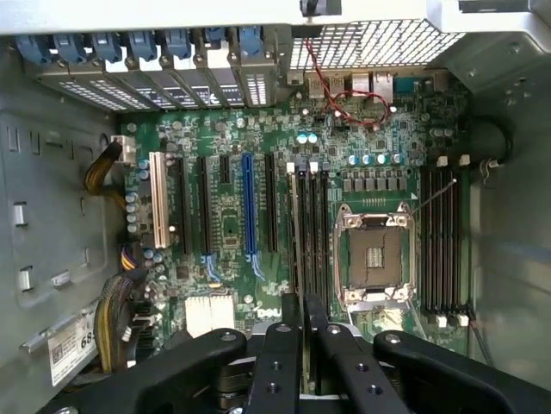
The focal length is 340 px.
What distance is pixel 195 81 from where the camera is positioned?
0.765 ft

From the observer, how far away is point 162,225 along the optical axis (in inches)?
12.01

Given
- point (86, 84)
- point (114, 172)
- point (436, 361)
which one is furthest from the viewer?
point (114, 172)

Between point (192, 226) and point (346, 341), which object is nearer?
point (346, 341)

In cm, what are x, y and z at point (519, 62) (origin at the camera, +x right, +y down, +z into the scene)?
(15.1, -9.2, 20.7)

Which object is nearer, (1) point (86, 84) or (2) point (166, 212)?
(1) point (86, 84)

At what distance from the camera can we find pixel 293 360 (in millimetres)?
90

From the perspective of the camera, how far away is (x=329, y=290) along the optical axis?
32.3 centimetres

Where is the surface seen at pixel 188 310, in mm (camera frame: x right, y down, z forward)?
(-82, 95, 322)

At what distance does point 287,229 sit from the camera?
1.054 feet

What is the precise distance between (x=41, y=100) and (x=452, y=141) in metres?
0.33

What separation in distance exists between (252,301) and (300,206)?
10.2 centimetres

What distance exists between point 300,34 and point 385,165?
17.3cm

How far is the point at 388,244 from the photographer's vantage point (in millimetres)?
322

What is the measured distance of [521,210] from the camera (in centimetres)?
25.5

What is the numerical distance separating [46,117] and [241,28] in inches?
5.61

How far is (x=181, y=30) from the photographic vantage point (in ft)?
0.61

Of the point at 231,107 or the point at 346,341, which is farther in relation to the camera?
the point at 231,107

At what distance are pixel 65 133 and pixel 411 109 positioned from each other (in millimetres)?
290

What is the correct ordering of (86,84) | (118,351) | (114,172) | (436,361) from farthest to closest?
(114,172), (118,351), (86,84), (436,361)

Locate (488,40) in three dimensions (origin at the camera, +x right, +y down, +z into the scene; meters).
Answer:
(0.135, -0.107, 0.211)

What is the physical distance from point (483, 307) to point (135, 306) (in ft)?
1.06

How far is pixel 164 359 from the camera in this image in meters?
0.09
